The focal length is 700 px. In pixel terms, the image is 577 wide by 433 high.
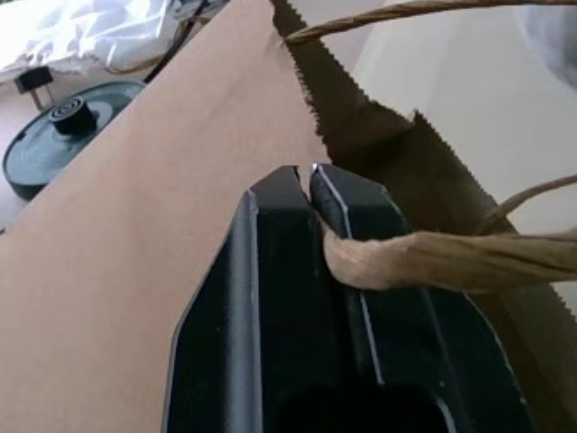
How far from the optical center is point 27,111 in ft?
1.786

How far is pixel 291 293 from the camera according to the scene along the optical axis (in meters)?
0.066

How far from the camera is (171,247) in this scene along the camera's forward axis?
143mm

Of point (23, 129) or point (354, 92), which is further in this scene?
point (23, 129)

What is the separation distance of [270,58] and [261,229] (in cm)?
8.1

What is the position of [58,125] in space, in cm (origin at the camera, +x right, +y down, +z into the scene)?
(-15.8, -6.2, 46.8)

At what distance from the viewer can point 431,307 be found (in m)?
0.067

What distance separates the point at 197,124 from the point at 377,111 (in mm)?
41

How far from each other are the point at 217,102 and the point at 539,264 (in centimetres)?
10.1

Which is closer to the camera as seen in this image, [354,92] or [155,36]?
[354,92]

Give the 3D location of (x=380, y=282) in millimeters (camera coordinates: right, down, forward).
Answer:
(9, 6, 67)

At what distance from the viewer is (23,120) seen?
1.754 ft

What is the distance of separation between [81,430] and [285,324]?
0.314 ft

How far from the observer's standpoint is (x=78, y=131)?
468 mm

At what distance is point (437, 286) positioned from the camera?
67mm

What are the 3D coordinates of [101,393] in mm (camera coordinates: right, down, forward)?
(-38, 36, 143)

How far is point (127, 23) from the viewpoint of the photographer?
1.751 feet

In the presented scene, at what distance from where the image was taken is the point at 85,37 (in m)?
0.539
